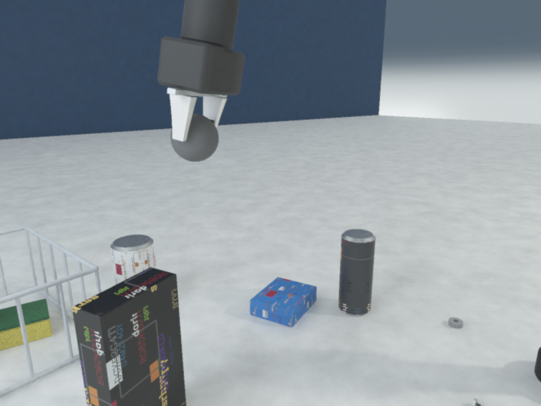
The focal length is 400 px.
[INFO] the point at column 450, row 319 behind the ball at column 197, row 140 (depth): 17.4 centimetres
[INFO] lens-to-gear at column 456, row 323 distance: 61.7 centimetres
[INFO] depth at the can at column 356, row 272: 62.6 centimetres
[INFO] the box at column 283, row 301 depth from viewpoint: 64.2 centimetres
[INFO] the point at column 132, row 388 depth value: 38.2 centimetres
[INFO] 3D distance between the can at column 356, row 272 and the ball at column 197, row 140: 32.9 centimetres
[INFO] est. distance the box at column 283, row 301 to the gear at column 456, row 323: 26.6 centimetres
